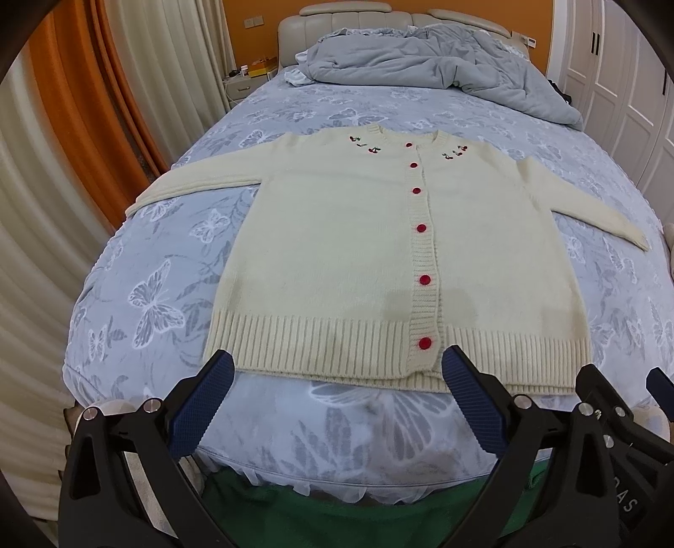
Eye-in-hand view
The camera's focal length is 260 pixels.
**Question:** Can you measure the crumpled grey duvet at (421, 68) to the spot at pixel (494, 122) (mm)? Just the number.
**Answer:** 465

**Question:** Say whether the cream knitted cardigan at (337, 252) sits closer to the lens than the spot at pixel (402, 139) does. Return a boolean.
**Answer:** True

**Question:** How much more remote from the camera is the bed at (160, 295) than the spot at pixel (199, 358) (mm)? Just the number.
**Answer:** 54

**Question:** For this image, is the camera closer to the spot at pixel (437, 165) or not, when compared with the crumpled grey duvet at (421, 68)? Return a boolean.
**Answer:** True

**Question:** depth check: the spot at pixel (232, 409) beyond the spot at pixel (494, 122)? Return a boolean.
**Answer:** False

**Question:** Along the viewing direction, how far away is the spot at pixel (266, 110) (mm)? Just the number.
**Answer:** 713

